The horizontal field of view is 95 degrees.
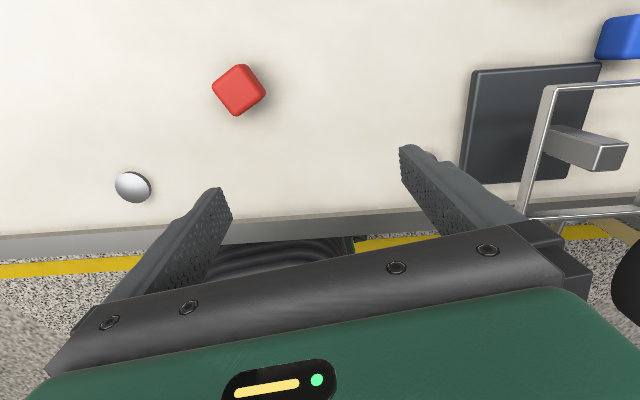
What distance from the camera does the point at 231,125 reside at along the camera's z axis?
333 mm

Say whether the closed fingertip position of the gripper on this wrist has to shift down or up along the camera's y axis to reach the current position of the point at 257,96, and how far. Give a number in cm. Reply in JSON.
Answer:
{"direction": "up", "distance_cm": 9.0}

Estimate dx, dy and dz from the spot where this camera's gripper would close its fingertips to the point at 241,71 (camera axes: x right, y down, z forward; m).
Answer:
(-0.068, -0.110, 0.090)

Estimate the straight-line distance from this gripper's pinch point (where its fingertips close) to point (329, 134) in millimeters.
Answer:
168

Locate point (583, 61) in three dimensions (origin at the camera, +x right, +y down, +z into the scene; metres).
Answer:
(0.279, -0.147, 0.312)

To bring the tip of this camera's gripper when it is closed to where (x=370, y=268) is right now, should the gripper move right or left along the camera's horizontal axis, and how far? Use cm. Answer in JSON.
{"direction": "right", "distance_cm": 1.7}

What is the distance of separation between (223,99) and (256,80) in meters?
0.04

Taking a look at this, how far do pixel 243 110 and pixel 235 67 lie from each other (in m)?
0.04

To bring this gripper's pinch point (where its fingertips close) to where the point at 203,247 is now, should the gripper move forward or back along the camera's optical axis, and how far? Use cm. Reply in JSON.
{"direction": "back", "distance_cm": 4.0}

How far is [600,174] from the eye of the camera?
1.212 ft

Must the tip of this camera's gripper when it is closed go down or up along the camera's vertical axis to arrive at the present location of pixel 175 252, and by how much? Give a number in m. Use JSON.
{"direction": "down", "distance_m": 0.032}

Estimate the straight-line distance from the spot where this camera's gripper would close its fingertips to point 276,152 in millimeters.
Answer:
175

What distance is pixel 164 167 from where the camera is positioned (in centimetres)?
35.2

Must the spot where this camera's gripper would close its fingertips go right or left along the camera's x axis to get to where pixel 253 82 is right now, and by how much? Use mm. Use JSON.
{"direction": "left", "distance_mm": 59}

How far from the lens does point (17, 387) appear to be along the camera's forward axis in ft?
5.85

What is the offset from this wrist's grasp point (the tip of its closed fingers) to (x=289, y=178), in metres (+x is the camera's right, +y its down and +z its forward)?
(-0.032, -0.017, 0.177)

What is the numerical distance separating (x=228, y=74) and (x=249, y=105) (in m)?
0.03

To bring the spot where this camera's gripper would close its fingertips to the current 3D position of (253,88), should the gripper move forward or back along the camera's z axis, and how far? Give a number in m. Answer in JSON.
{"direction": "forward", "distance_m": 0.096}

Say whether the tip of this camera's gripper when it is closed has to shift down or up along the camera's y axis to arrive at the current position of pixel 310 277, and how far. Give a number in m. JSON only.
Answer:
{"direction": "down", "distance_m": 0.029}

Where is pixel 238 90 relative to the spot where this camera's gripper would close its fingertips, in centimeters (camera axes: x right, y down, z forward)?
(-7.3, -9.5, 9.6)
